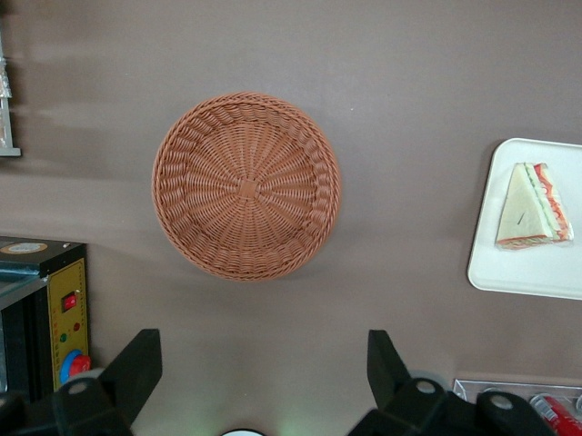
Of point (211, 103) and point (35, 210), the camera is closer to point (211, 103).
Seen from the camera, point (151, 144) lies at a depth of 58.6 centimeters.
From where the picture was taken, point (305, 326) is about 65.0 centimeters away.
